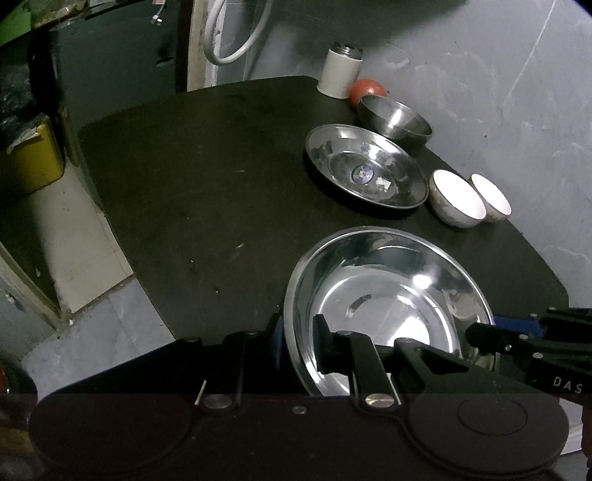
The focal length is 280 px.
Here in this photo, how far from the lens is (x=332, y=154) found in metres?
0.33

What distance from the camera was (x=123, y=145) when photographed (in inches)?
10.48

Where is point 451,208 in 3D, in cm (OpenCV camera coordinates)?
(17.7, -5.3, 28.7)

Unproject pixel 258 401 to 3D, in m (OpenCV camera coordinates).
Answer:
(-0.010, 0.035, 0.058)

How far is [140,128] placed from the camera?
29.1 cm

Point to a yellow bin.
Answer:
(33,155)

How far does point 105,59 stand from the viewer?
0.56m

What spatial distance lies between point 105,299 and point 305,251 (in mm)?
988

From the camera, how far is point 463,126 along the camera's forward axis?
38.0 centimetres

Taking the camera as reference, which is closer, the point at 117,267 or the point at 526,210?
the point at 526,210

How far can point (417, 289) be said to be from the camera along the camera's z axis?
220 mm

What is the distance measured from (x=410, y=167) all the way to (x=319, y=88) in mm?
271

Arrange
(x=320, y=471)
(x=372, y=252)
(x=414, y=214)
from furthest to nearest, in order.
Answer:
(x=414, y=214) > (x=372, y=252) > (x=320, y=471)

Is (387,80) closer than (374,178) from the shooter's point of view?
No

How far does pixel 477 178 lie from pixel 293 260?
0.33 meters

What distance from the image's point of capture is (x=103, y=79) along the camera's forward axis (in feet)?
2.02

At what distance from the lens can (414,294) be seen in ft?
0.72

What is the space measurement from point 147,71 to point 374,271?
1067mm
